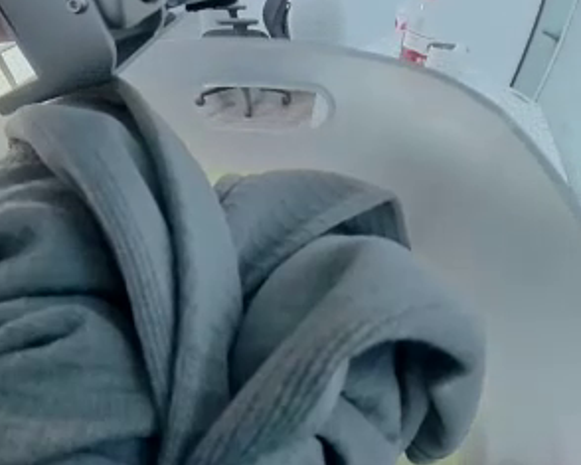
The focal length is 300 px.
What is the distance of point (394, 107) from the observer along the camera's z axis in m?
0.669

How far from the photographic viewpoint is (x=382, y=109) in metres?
0.670

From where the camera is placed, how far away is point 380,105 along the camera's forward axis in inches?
26.49

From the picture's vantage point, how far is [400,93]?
714mm

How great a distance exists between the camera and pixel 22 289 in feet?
0.201

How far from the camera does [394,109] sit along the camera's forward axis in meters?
0.667

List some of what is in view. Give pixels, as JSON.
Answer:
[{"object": "basket", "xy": [522, 270]}, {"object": "bunched grey garment", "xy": [161, 396]}]
